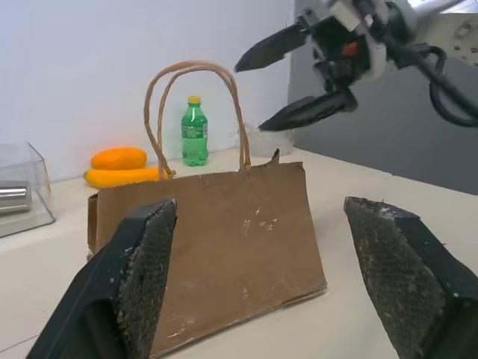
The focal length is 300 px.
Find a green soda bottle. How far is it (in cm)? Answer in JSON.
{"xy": [195, 152], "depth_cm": 70.2}
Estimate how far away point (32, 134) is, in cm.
54.7
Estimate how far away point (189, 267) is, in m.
0.25
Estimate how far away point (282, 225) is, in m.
0.28
